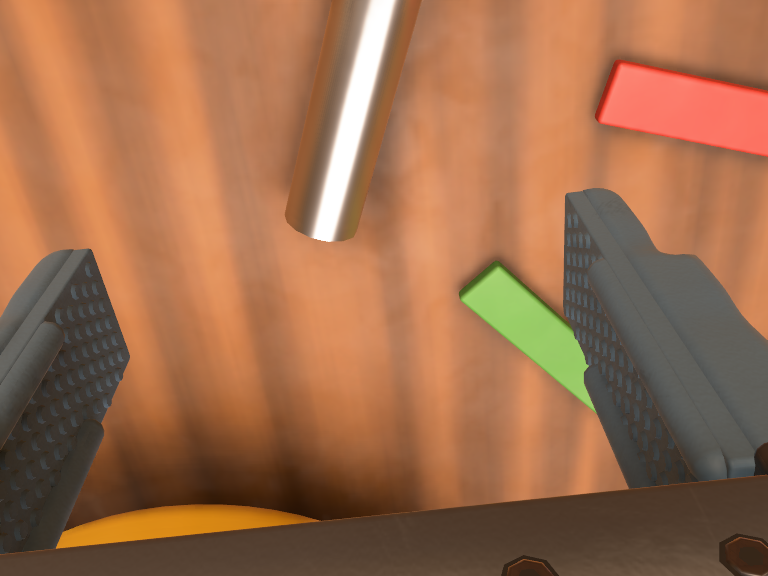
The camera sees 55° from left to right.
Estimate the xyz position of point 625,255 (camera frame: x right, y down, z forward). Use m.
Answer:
(0.040, -0.005, 0.121)

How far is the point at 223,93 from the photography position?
0.301 metres

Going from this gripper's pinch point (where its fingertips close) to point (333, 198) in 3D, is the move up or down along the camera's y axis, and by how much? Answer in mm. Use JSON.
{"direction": "up", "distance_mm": 34}

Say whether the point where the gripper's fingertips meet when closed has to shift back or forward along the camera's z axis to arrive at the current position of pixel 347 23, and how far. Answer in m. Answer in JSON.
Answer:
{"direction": "forward", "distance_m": 0.107}

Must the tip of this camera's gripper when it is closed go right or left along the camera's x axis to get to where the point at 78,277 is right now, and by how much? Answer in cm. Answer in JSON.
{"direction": "left", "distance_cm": 4.8}

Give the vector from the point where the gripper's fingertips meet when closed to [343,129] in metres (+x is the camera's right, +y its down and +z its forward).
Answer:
(-0.005, -0.058, 0.125)

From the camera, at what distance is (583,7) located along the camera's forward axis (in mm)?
288

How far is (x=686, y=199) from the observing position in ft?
1.094

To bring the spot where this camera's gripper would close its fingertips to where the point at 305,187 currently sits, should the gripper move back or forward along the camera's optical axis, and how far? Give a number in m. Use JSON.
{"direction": "forward", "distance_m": 0.141}

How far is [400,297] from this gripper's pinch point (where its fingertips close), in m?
0.204

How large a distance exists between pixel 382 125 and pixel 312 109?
0.028 meters

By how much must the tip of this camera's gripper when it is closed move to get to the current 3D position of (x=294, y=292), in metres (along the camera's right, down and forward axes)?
(-0.033, 0.004, 0.200)

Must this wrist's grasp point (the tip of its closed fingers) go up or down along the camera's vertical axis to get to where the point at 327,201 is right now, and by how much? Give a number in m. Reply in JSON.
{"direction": "up", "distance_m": 0.033}

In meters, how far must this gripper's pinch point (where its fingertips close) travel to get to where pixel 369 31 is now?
0.139

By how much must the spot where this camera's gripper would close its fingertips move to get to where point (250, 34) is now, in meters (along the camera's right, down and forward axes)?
(-0.043, -0.098, 0.136)

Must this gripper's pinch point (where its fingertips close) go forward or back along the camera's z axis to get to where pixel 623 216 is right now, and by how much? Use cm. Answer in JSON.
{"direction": "back", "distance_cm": 2.2}

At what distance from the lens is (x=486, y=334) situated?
1.214 feet

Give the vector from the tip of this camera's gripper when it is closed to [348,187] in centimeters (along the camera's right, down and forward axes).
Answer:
(-0.4, -3.8, 13.9)

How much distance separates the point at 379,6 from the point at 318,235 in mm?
93

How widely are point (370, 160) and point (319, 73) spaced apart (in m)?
0.039
